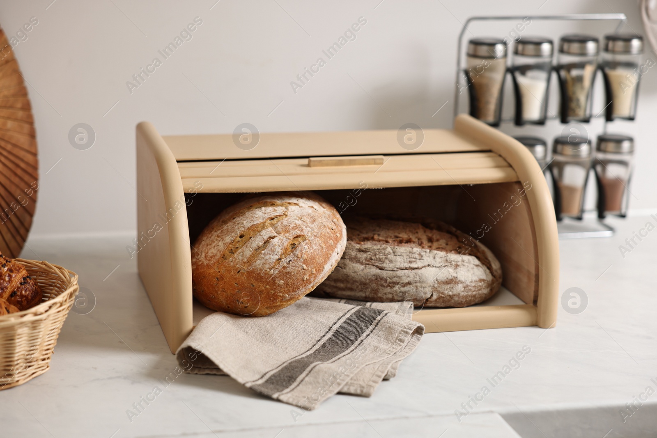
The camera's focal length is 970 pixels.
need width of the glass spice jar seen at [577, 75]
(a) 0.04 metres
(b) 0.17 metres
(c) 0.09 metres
a
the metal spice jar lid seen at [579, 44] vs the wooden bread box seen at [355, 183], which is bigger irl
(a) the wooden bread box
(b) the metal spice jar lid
a
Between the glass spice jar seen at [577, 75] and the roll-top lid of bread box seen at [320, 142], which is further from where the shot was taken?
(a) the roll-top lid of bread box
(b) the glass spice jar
b
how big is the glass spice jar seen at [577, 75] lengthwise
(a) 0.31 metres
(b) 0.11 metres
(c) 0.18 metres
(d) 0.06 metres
b
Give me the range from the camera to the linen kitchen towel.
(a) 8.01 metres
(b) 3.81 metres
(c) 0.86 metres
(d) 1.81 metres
c
